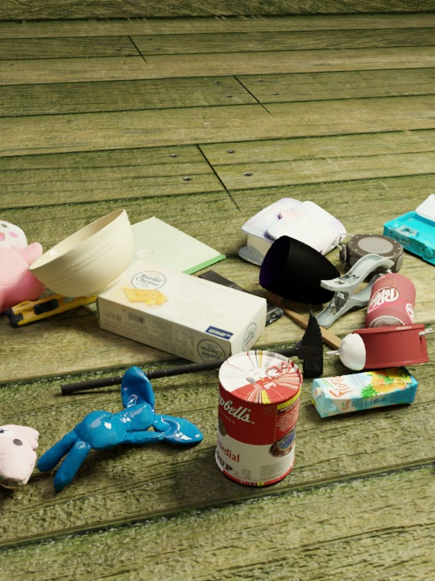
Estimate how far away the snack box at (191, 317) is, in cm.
99.8
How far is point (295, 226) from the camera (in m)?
1.173
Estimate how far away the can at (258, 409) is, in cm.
78.6
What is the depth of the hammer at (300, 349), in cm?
90.5
